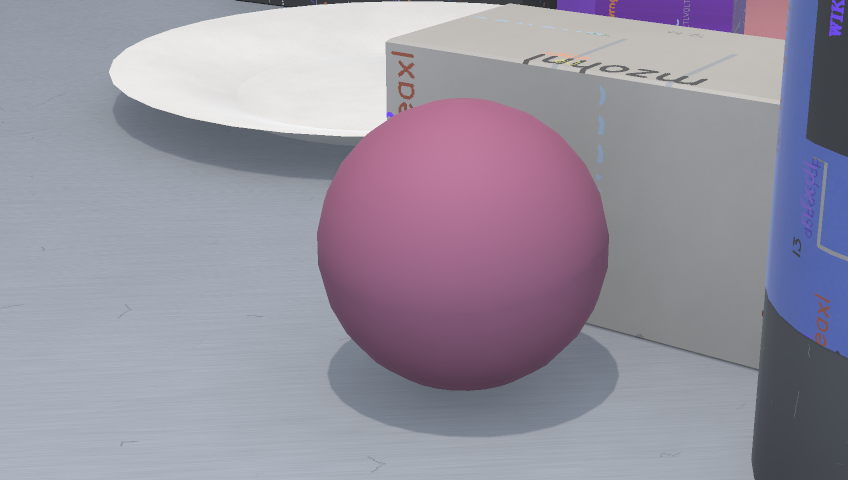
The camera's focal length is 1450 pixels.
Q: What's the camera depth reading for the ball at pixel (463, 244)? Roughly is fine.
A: 30 centimeters
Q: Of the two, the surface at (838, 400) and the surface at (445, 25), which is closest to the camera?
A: the surface at (838, 400)
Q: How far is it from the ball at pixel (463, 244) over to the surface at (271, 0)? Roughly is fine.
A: 49 centimeters
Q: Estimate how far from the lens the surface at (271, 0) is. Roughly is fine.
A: 77 centimeters
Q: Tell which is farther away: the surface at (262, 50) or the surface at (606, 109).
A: the surface at (262, 50)
